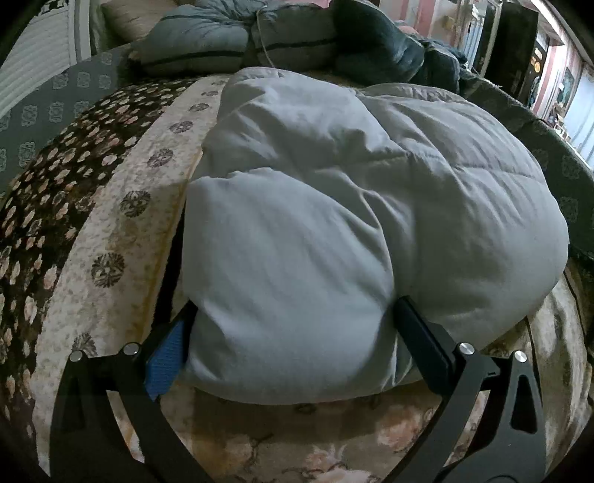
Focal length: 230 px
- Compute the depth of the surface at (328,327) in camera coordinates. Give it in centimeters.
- About 9.1 centimeters.
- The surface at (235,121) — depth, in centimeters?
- About 12.6 centimeters.
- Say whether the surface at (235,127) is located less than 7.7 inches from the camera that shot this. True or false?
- True.
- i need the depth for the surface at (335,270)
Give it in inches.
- About 3.9 inches.
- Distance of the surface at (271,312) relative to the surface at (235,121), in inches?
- About 4.4 inches.
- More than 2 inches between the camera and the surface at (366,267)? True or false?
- True.
